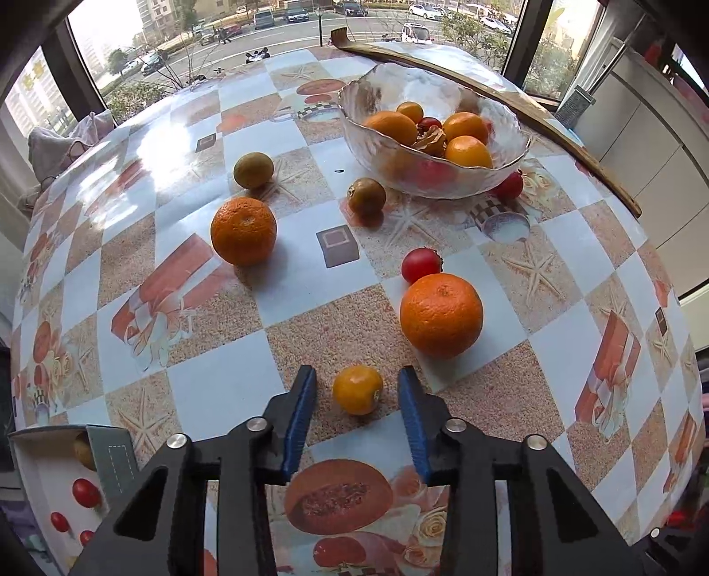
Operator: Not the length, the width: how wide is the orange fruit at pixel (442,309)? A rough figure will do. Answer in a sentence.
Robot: Side to side, the width of the orange fruit at pixel (442,309) is about 4 cm.
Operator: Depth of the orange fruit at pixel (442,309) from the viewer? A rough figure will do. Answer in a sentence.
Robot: In camera coordinates, the orange fruit at pixel (442,309) has a depth of 11 cm.
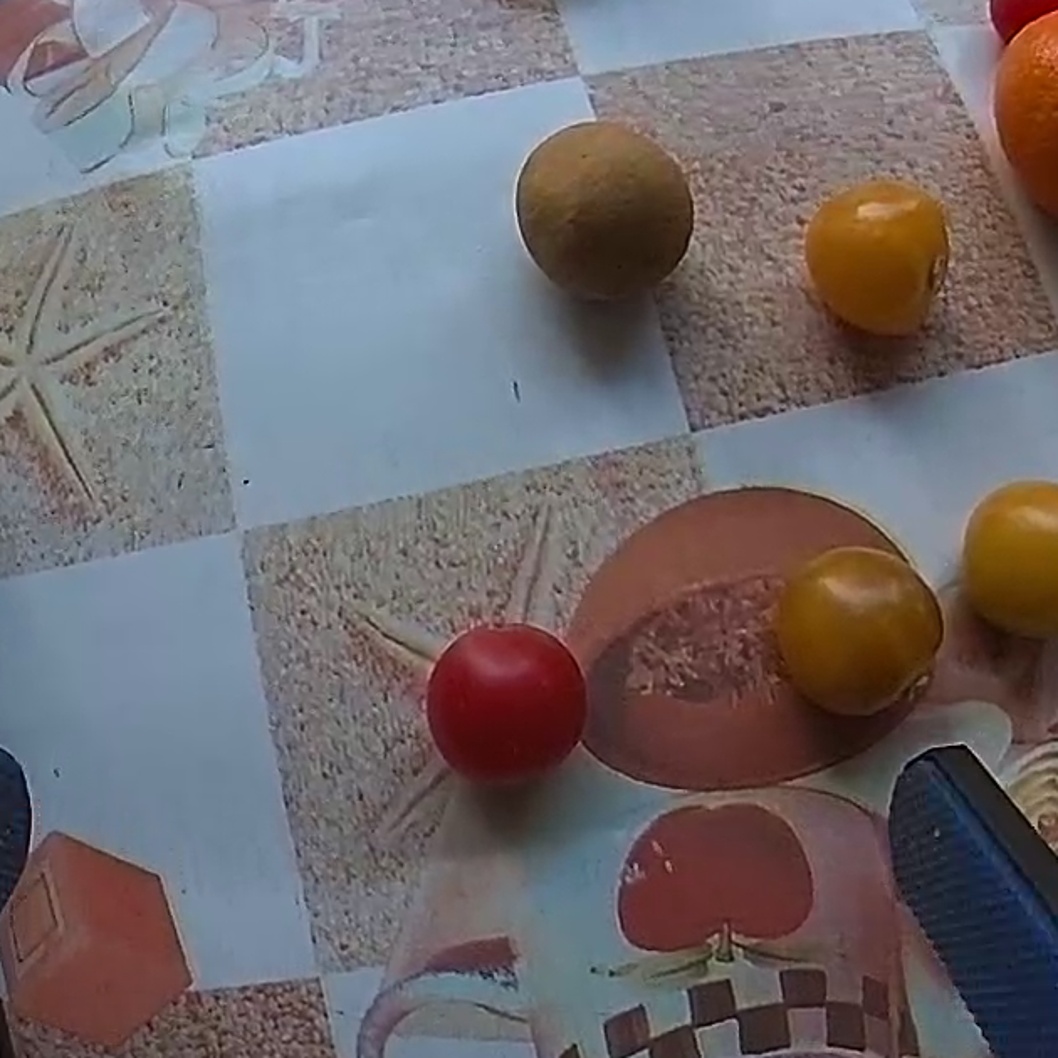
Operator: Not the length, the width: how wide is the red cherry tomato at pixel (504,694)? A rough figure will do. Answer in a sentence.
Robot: Side to side, the width of the red cherry tomato at pixel (504,694) is about 2 cm.
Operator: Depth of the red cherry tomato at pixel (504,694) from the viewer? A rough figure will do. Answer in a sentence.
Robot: In camera coordinates, the red cherry tomato at pixel (504,694) has a depth of 12 cm.
